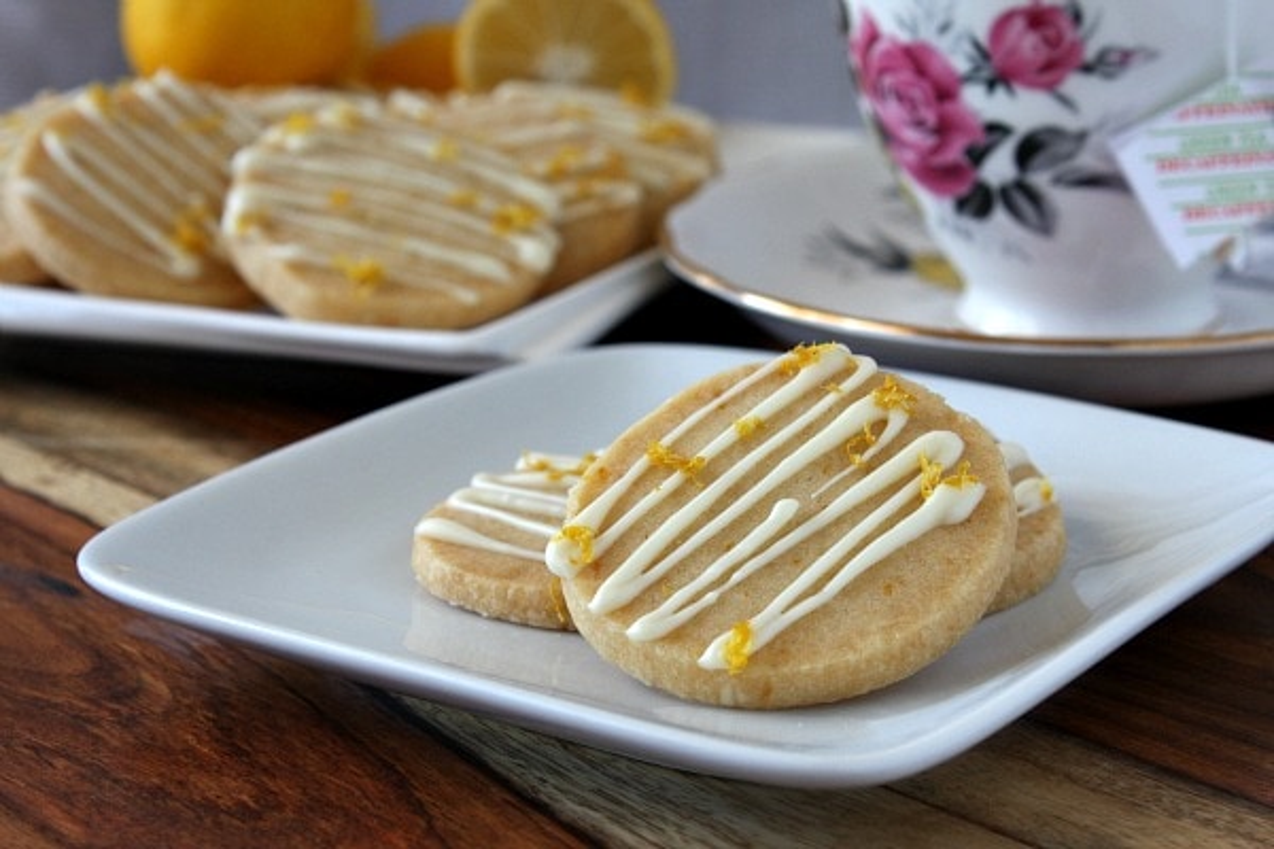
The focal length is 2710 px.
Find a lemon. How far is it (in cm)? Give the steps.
Location: (417, 60)
Edge pixels: (366, 73), (453, 49)
Apparent size = sqrt((453 - 366)^2 + (73 - 49)^2) = 90 px
Physical size: about 2.3 cm
Depth = focal length * physical size / apparent size = 2710 * 2.3 / 90 = 69.3 cm
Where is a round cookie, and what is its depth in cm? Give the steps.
Location: (788, 535)
Edge pixels: (563, 578), (1009, 489)
Apparent size = sqrt((1009 - 563)^2 + (578 - 489)^2) = 455 px
Physical size: about 6.1 cm
Depth = focal length * physical size / apparent size = 2710 * 6.1 / 455 = 36.3 cm
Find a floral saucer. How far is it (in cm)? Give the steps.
Location: (905, 293)
Edge pixels: (680, 209), (1270, 391)
Apparent size = sqrt((1270 - 680)^2 + (391 - 209)^2) = 617 px
Physical size: about 12.0 cm
Depth = focal length * physical size / apparent size = 2710 * 12.0 / 617 = 52.7 cm
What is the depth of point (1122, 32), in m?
0.456
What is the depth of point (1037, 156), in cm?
47.5
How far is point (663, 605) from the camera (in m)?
0.355
